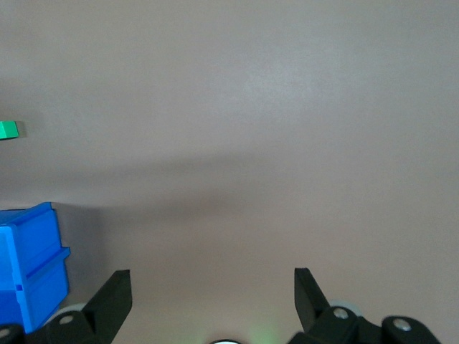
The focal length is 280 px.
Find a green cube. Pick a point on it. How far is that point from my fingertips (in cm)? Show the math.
Where the fingertips would meet: pixel (213, 274), depth ≈ 16.4 cm
Green cube: pixel (8, 129), depth ≈ 58.8 cm
Ahead = object depth - fingertip depth = 58.8 - 16.4 = 42.4 cm
Right of the fingertips ≈ -46.6 cm
Down from the fingertips ≈ -15.4 cm
Total distance = √(ahead² + right² + down²) = √(42.4² + (-46.6)² + (-15.4)²) = 64.9 cm
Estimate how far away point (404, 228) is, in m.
0.623
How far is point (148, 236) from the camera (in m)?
0.650
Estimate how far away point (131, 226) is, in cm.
64.7
